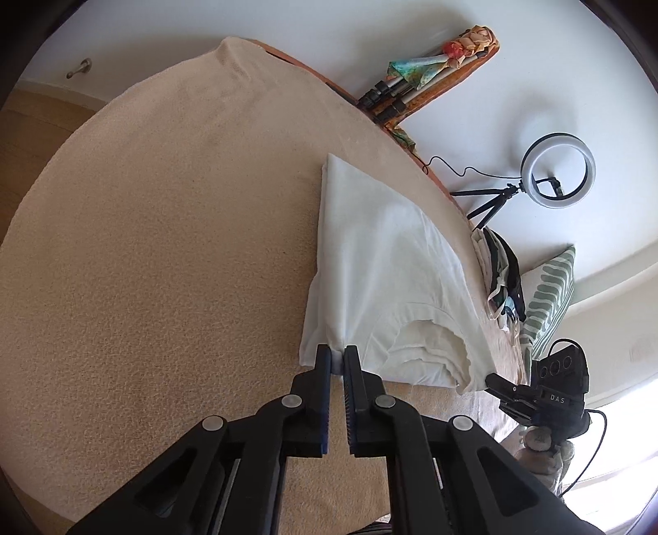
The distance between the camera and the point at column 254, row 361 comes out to 0.13 m.
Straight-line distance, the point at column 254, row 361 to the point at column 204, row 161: 0.13 m.
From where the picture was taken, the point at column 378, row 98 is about 0.38 m away.
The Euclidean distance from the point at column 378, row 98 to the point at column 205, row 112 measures 0.37 m.
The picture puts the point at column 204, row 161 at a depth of 0.14 m.
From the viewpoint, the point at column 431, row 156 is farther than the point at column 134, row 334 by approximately 0.46 m.
